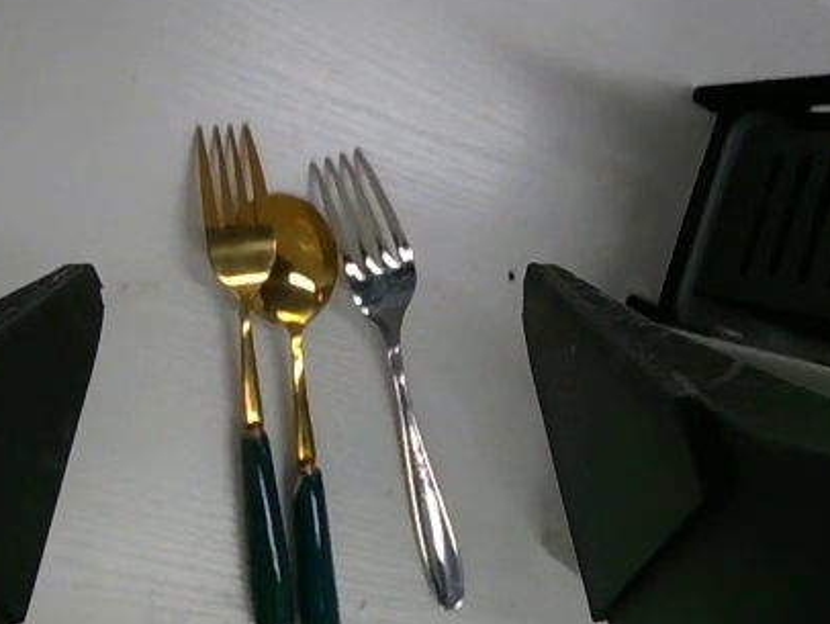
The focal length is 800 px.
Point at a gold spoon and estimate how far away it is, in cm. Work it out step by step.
Location: (297, 289)
Endpoints: (297, 199), (299, 610)
Size in pixels = √((299 − 297)² + (610 − 199)²) = 411 px
Real size ≈ 15.4 cm
Depth = focal length × real size ÷ size in pixels = 800 × 15.4 ÷ 411 = 30.0 cm
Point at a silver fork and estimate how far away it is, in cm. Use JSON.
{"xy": [375, 248], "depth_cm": 29.9}
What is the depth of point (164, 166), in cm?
27.7
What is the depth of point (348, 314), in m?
0.30
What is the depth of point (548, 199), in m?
0.33
